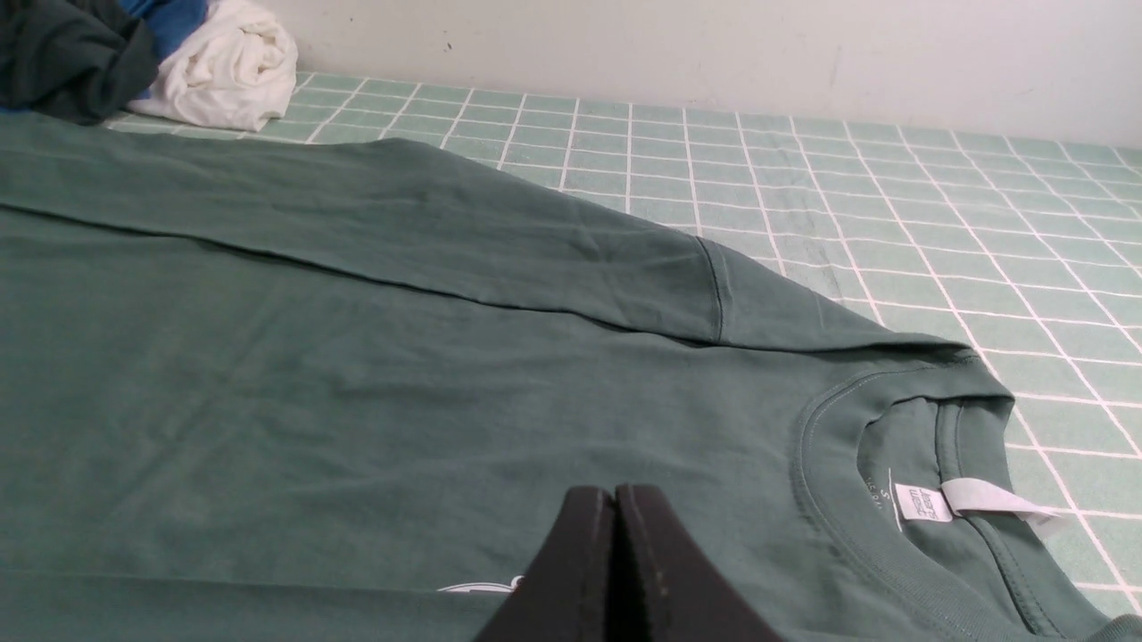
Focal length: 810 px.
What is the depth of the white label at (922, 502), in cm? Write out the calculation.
Physical size ≈ 2.0 cm
Edge pixels: (898, 501), (946, 504)
Size in pixels = √((946 − 898)² + (504 − 501)²) = 48 px
Depth = focal length × physical size ÷ size in pixels = 810 × 2.0 ÷ 48 = 33.8 cm
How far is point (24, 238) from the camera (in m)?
0.459
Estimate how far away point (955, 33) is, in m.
0.718
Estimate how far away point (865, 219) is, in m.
0.588
